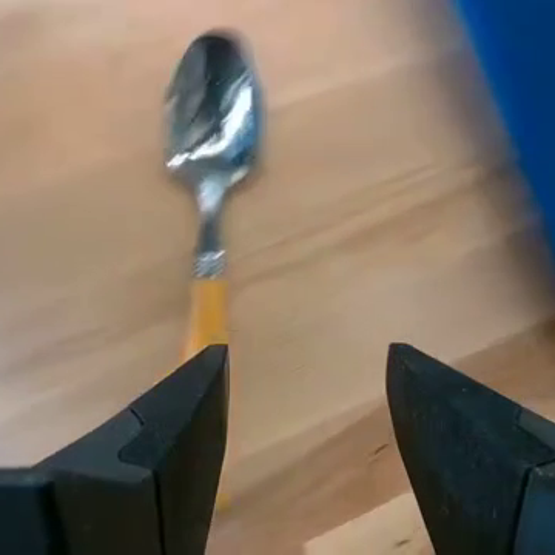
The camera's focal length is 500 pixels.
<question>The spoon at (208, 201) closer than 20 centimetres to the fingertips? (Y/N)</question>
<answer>Y</answer>
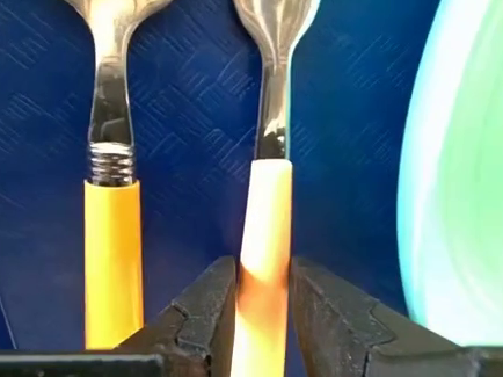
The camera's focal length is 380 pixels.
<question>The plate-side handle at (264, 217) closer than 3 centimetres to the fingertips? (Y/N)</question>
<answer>Y</answer>
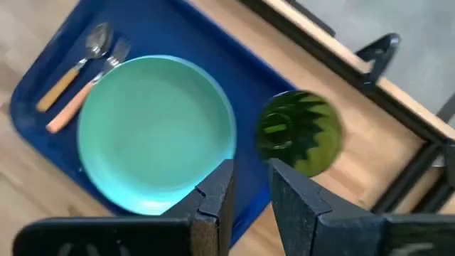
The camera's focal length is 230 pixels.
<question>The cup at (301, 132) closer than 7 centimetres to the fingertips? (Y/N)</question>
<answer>N</answer>
